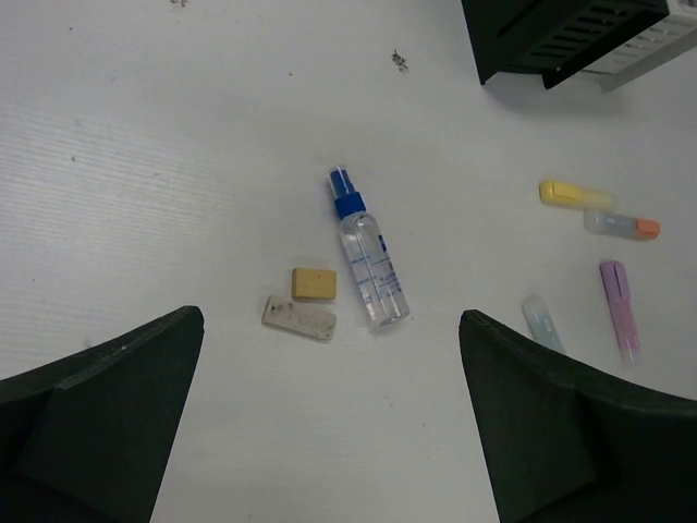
Is the yellow-tan eraser located at (313, 283) to the gripper's left or to its right?

left

The yellow highlighter located at (555, 193): nearer than 59 centimetres to the end effector's fingertips? True or false?

true

How far in front of the end effector tip, along its axis, is the yellow-tan eraser located at (313, 283)? Round it.

approximately 11 centimetres

